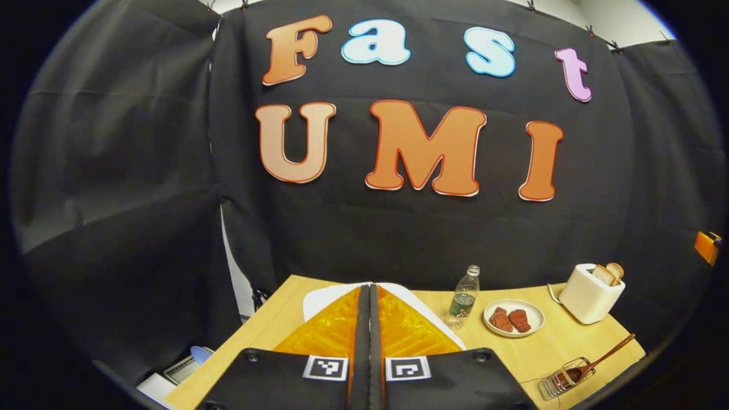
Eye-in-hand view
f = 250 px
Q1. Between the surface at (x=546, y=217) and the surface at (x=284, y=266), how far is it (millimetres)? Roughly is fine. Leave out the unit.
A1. 1048

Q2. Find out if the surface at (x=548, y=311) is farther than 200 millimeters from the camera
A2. yes

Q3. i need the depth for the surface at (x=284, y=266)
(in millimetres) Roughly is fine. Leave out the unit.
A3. 968

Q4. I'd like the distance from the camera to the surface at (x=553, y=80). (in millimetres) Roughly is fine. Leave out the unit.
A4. 530

